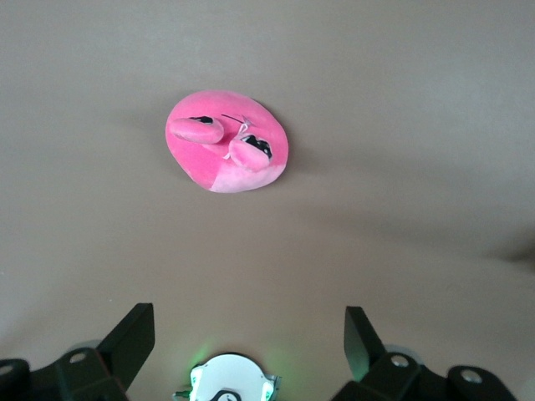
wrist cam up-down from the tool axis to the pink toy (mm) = 115 up
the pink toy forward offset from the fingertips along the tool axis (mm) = 242
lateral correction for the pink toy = left
